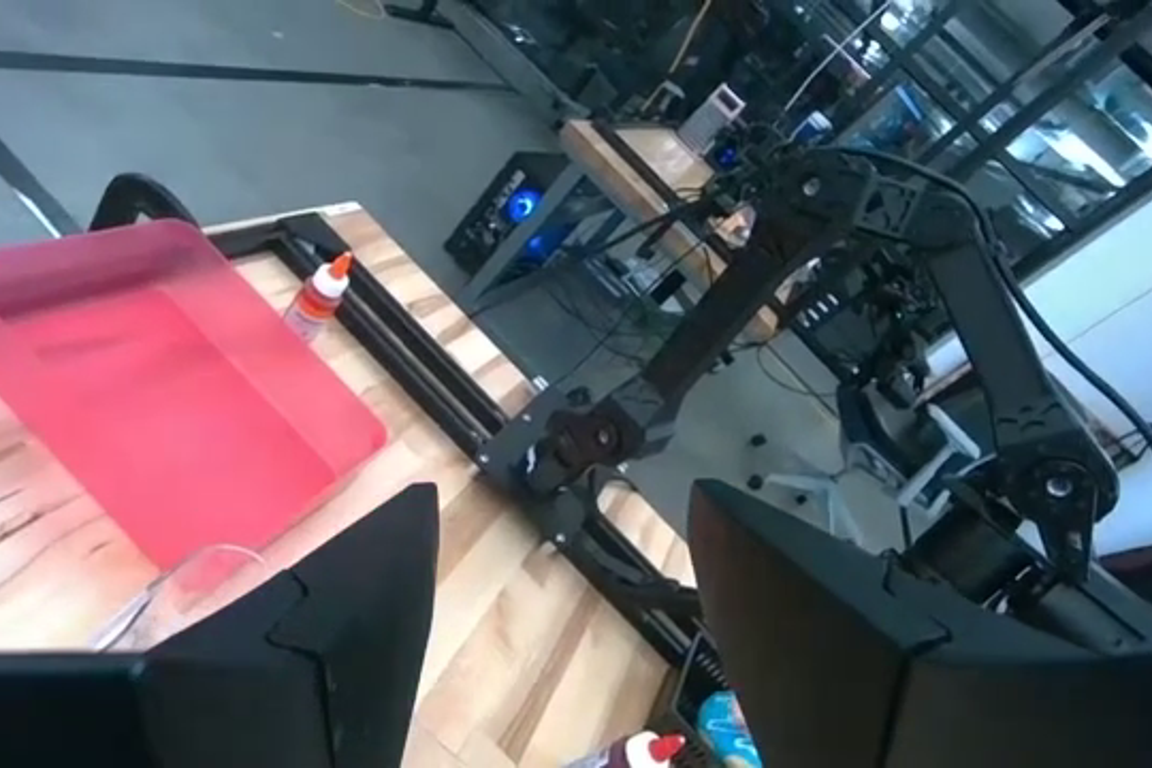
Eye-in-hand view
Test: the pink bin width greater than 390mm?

no

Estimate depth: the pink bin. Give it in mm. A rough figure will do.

536

